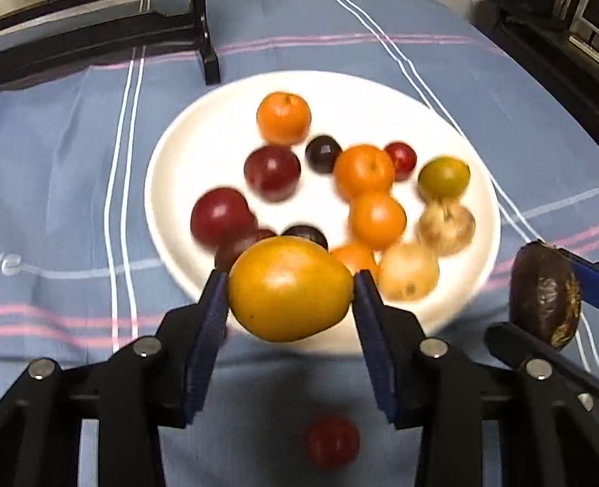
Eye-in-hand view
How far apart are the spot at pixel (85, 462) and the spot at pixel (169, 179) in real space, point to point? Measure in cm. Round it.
About 20 cm.
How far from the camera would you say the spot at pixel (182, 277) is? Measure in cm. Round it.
About 19 cm.
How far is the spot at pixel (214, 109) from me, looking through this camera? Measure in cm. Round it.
About 28 cm.
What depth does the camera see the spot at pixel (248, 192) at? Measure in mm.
About 264 mm.
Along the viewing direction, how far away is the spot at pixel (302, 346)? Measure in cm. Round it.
About 18 cm.
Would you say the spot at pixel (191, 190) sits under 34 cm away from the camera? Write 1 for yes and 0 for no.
1
